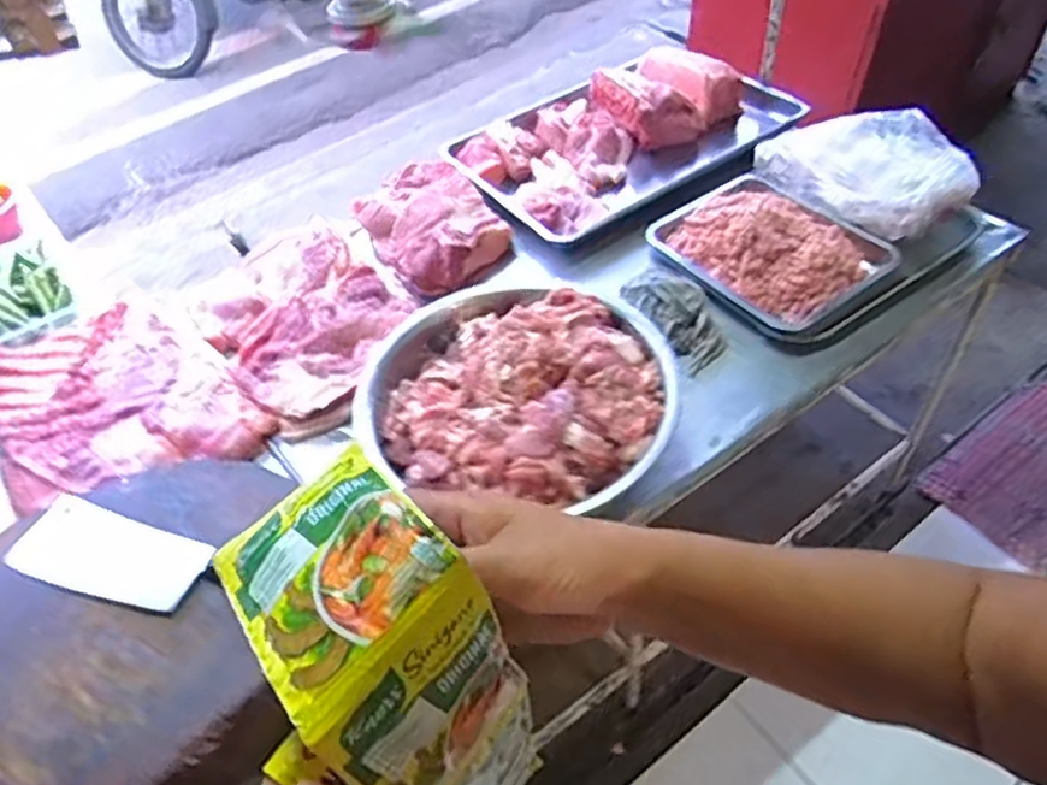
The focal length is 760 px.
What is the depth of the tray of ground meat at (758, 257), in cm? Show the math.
Edge pixels: (647, 230), (899, 262)
Real span ≈ 38.0 cm
Span in the image = √((899 − 647)² + (262 − 230)²) = 254 px
Depth = focal length × real span / span in the image = 760 × 38.0 / 254 = 113.7 cm
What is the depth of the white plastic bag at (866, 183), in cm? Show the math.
Edge pixels: (754, 154), (979, 185)
Real span ≈ 34.8 cm
Span in the image = √((979 − 754)² + (185 − 154)²) = 227 px
Depth = focal length × real span / span in the image = 760 × 34.8 / 227 = 116.5 cm
